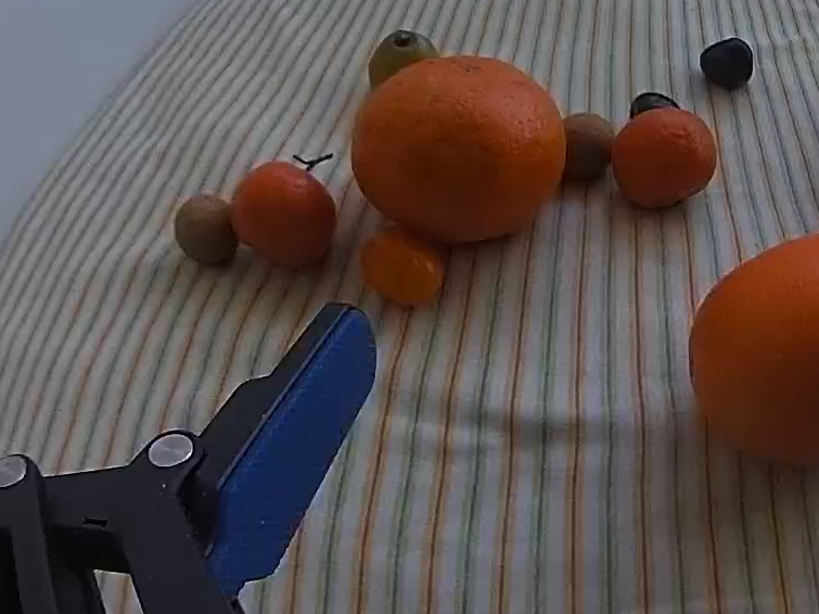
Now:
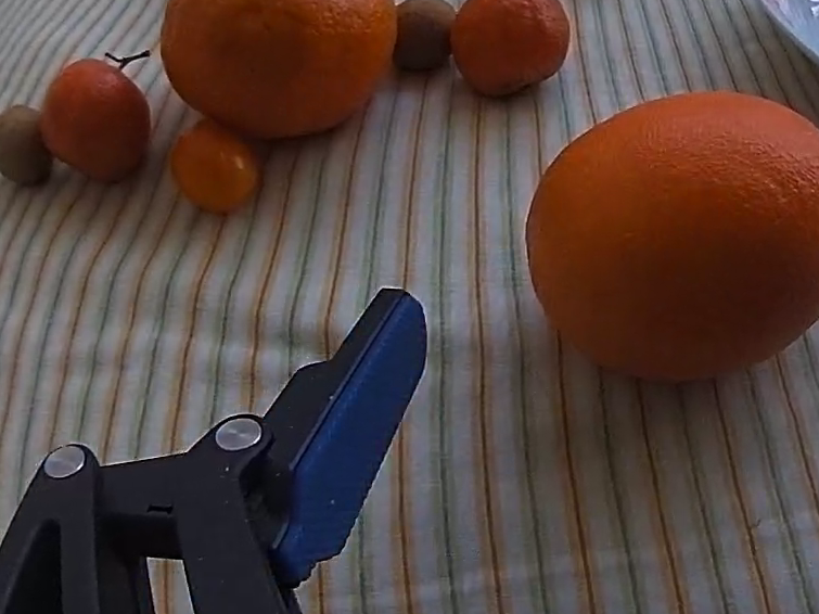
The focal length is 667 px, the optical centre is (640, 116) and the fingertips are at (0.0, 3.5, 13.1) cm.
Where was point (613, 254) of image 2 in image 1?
[757, 365]
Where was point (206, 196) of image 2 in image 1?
[395, 291]
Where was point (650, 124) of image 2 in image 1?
[791, 259]
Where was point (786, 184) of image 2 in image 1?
out of view
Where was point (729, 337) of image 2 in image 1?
out of view
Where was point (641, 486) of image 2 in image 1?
[766, 547]
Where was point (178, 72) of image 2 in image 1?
[373, 185]
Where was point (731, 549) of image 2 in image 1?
out of view
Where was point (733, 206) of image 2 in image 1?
out of view
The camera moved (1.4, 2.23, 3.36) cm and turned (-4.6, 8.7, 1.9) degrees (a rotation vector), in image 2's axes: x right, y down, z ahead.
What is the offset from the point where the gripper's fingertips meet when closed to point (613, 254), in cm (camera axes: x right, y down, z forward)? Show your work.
Same point in image 1: (757, 365)
Lens distortion: too large to triangulate
Depth: about 12.1 cm
Right of the camera = (x - centre x) * depth / focal length = (613 - 640) * 12.1 / 667 = -0.5 cm
Down from the camera = (y - centre y) * depth / focal length = (254 - 116) * 12.1 / 667 = 2.5 cm
From the fingertips = (right, down, depth) - fingertips = (-0.5, 2.5, 12.1) - (0.0, 3.5, 13.1) = (-0.5, -1.0, -1.0) cm
Would closing now pinch that exact spot? maybe
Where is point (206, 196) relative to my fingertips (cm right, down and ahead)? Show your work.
Same point in image 1: (395, 291)
Lens distortion: too large to triangulate
Depth: about 15.3 cm
Right of the camera: about -11.8 cm
Down from the camera: about 2.2 cm
From the fingertips = (right, down, depth) - fingertips = (-11.8, 2.2, 15.3) - (0.0, 3.5, 13.1) = (-11.8, -1.3, 2.2) cm
Would closing now pinch that exact spot? no
